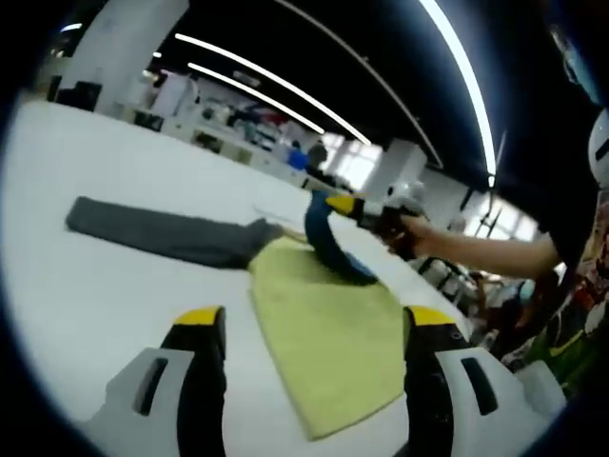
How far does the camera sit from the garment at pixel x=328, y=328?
Approximately 252 millimetres.
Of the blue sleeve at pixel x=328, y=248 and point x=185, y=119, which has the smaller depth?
The blue sleeve at pixel x=328, y=248.
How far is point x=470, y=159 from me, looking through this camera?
Approximately 3121 millimetres.
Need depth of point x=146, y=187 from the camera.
Approximately 303 millimetres.
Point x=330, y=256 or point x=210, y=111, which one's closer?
Point x=330, y=256.
